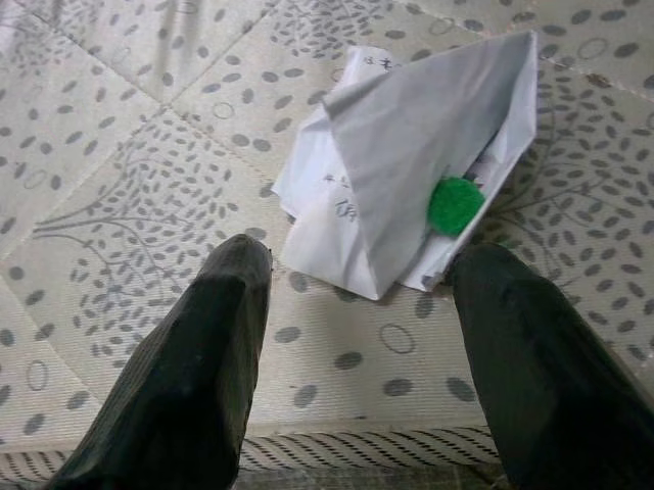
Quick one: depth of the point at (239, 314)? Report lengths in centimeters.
7.2

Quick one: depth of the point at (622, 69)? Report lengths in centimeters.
15.2

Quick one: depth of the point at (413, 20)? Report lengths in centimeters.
18.2

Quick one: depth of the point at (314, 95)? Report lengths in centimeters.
17.7

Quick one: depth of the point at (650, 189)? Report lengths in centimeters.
13.4

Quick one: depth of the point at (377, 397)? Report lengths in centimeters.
12.7

